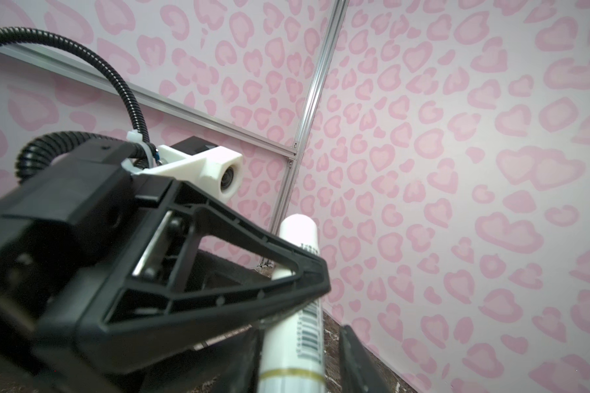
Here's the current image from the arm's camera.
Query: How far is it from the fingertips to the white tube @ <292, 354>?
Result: 0.6 in
